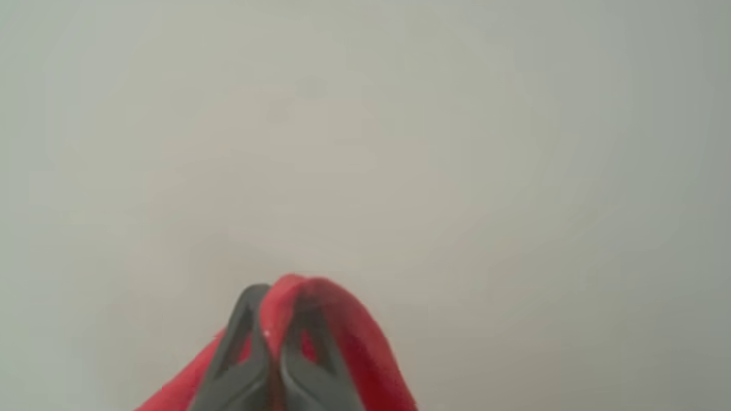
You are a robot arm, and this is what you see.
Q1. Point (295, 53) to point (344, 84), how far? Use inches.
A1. 1.6 in.

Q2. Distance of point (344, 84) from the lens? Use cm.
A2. 36.9 cm.

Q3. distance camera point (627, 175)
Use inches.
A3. 13.4 in.

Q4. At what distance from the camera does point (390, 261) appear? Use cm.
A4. 38.9 cm.

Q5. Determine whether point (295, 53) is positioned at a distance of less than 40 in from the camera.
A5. Yes.

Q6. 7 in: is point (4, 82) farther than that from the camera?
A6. Yes.

